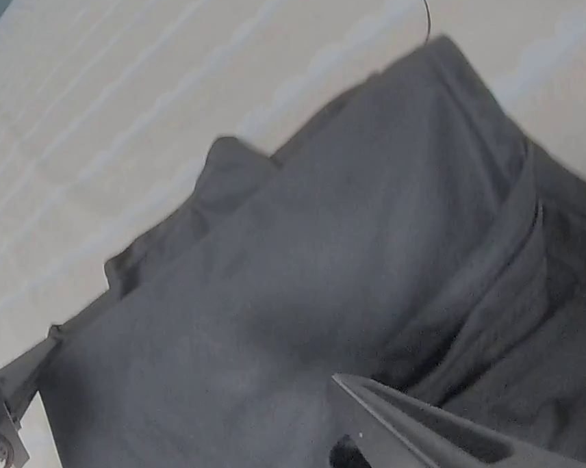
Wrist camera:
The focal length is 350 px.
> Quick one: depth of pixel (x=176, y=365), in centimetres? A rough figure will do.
18 cm, roughly.
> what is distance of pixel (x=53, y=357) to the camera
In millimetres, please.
I'd say 204 mm.
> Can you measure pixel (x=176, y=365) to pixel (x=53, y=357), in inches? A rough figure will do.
Just about 4 in.
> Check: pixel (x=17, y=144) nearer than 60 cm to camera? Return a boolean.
true
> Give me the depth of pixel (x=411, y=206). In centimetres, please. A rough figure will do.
The camera is 16 cm from pixel (x=411, y=206).
